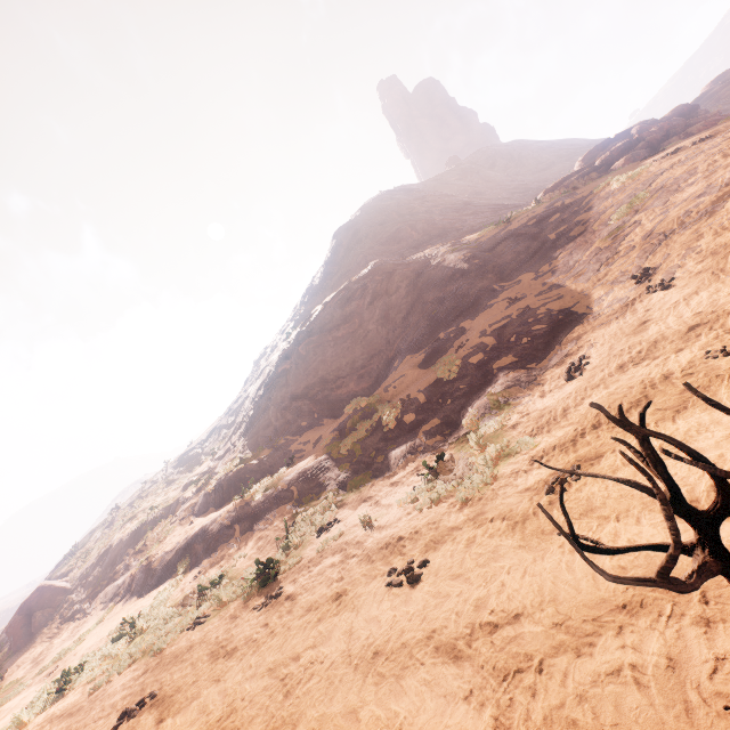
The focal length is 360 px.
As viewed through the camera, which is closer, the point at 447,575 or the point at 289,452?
the point at 447,575

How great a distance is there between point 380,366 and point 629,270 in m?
12.5

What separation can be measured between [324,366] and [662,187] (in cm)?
1717

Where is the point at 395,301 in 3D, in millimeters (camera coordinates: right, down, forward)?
(1796, -3761, 21688)

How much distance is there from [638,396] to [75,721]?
1350 cm

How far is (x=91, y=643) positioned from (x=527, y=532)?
18728 mm

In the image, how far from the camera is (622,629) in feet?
9.89

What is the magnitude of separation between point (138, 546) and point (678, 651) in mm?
27084

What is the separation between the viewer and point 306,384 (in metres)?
22.1

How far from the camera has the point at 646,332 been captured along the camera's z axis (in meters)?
7.88

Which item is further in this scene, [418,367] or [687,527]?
[418,367]

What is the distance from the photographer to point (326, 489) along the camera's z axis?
1293 cm

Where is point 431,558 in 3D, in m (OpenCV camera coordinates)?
(1.07, 3.10, 5.85)

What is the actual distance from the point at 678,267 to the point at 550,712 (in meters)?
9.81

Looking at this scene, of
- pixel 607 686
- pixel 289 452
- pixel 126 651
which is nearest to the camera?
pixel 607 686

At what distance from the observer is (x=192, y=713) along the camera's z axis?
222 inches

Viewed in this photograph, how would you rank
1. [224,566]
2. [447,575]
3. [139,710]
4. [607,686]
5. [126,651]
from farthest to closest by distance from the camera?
[224,566], [126,651], [139,710], [447,575], [607,686]

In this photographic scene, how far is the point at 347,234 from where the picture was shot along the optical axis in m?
40.1

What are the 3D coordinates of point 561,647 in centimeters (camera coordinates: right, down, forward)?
(171, 245, 317)

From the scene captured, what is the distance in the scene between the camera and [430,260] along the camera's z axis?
21844mm

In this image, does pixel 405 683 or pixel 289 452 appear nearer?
pixel 405 683

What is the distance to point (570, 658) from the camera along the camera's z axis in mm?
3025

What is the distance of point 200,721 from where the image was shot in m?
5.32
